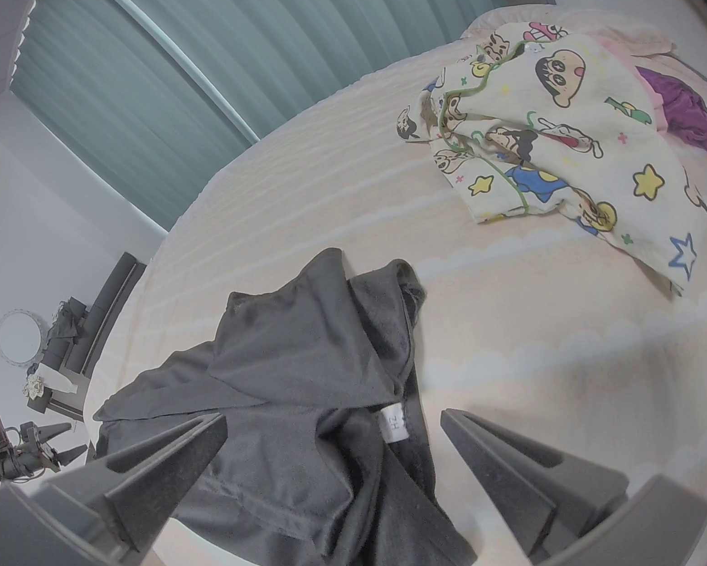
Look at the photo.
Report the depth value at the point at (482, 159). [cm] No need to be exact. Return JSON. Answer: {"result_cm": 18}
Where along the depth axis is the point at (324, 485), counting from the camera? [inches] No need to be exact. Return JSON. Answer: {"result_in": 4}
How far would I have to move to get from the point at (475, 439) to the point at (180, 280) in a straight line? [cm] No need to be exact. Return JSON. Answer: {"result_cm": 58}
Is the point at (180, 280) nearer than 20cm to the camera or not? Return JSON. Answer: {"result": false}
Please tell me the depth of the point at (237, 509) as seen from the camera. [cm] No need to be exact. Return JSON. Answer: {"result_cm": 11}
